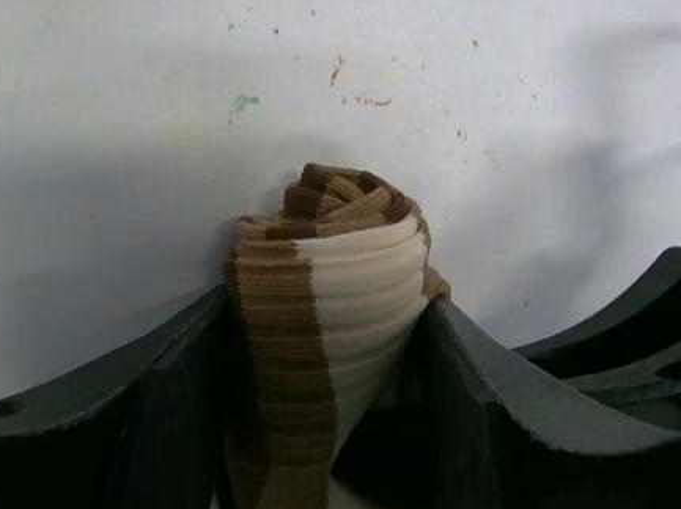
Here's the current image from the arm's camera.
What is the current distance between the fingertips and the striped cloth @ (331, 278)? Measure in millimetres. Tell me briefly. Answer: Approximately 25 mm.
